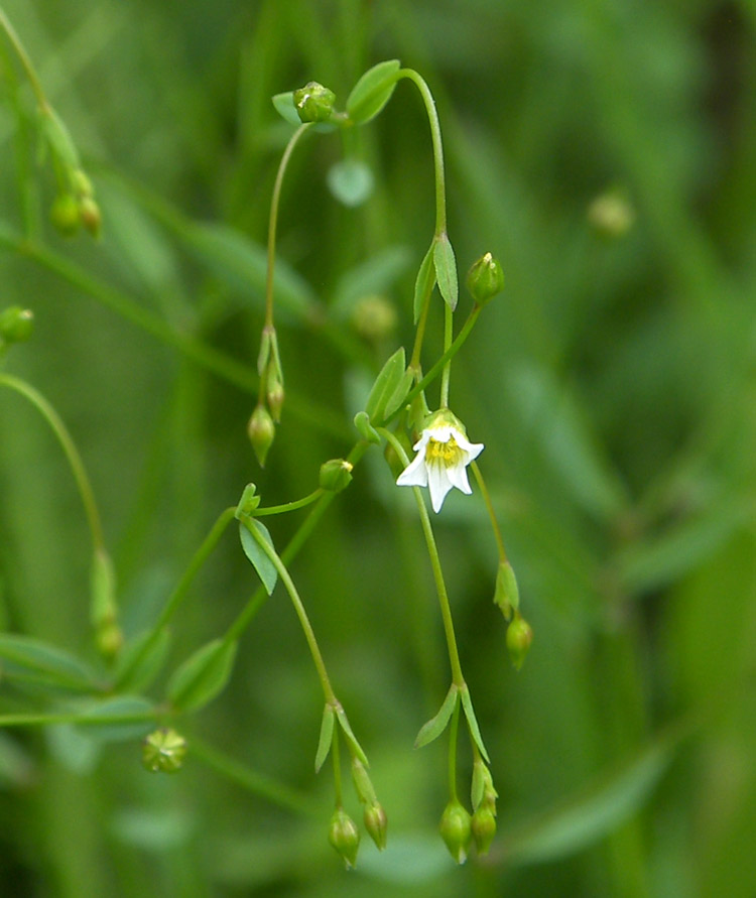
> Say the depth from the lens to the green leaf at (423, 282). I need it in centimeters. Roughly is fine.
Roughly 10 cm.
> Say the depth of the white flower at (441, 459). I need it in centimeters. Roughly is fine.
Roughly 10 cm.
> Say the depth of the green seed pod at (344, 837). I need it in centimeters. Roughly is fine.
Roughly 10 cm.
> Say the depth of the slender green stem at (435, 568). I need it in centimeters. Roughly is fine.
Roughly 9 cm.
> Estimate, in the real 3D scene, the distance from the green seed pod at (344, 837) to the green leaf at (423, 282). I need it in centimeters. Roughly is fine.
Roughly 3 cm.
